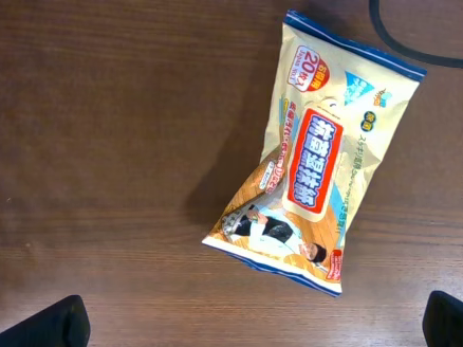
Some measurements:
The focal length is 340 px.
Quick check: fingertips to the snack bag @ (346, 86), along the approach axis, how far?
242 mm ahead.
What left-right and up-down translation of the end effector aligns it with the snack bag @ (346, 86), leaving depth alone?
Move the gripper 76 mm right and 22 mm up.
